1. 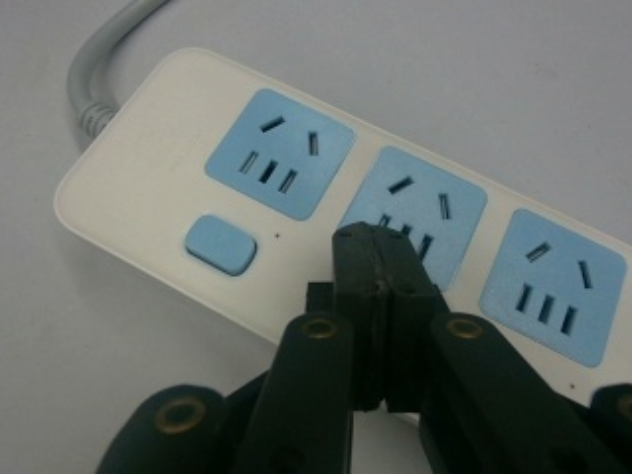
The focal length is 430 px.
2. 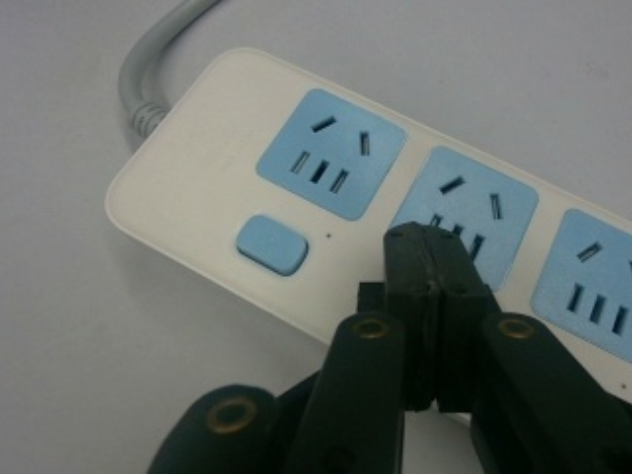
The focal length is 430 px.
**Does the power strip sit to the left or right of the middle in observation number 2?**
left

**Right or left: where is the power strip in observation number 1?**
left

